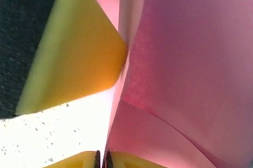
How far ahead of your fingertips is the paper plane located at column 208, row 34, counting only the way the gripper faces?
about 2.3 centimetres
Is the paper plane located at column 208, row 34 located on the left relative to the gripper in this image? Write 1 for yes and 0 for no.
0
